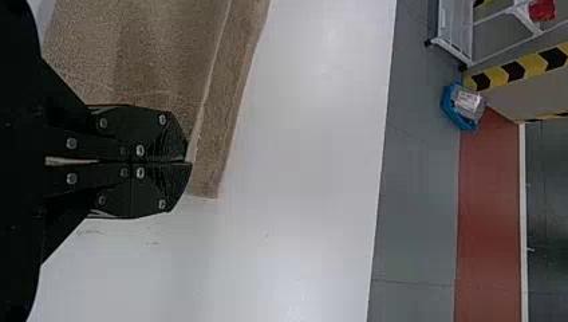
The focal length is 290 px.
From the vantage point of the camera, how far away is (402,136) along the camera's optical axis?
1.675 metres

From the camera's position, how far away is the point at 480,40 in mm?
2021

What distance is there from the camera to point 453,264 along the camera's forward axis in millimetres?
1772

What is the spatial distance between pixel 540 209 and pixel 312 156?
3.069 meters

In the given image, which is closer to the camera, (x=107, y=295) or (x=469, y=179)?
(x=107, y=295)

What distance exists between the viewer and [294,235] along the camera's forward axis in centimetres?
32.6

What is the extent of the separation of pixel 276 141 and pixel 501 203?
247.1 cm

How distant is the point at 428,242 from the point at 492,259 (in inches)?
28.68

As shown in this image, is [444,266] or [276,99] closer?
[276,99]

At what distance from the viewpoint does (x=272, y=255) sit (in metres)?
0.310

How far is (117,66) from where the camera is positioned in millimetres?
239

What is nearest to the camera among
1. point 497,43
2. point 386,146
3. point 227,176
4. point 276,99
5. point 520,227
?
point 227,176

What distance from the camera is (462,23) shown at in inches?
79.19

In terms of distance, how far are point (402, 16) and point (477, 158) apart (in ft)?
3.683

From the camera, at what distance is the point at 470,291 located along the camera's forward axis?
1.835 m

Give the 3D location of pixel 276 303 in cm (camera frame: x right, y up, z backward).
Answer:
(-1.2, -15.2, -30.6)

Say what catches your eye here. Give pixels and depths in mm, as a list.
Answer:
- towel [148, 54]: 251 mm

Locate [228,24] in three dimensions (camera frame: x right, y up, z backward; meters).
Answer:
(-0.062, 0.140, -0.300)
